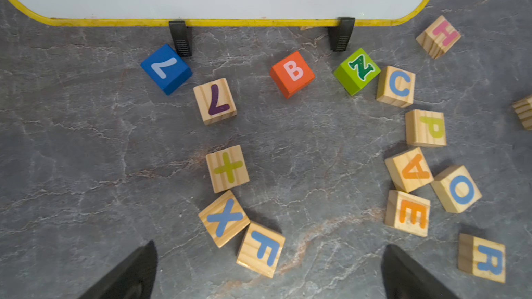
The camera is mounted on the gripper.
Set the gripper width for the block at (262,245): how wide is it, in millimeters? 30 mm
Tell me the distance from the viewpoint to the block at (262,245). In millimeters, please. 178 mm
